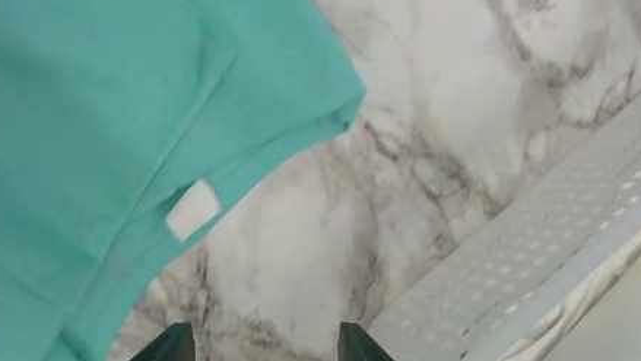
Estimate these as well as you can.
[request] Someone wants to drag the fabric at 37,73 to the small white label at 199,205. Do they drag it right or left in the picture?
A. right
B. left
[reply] A.
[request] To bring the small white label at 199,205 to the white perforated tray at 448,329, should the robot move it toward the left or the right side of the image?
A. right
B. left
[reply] A.
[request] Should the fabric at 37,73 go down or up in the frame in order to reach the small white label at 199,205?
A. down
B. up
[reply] A.
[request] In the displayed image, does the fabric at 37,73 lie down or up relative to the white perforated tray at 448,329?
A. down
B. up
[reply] B.
